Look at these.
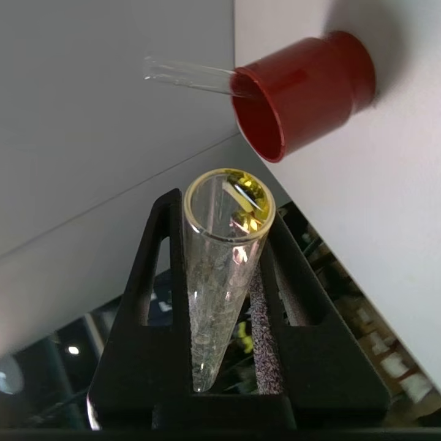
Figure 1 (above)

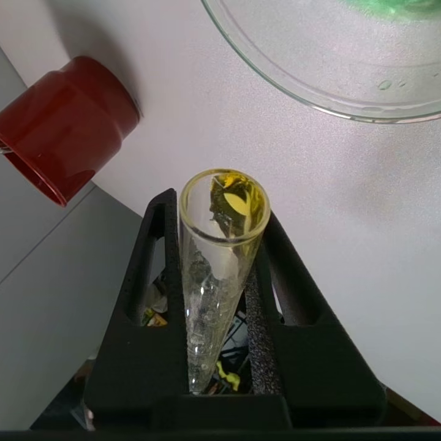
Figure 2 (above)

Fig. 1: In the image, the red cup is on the right.
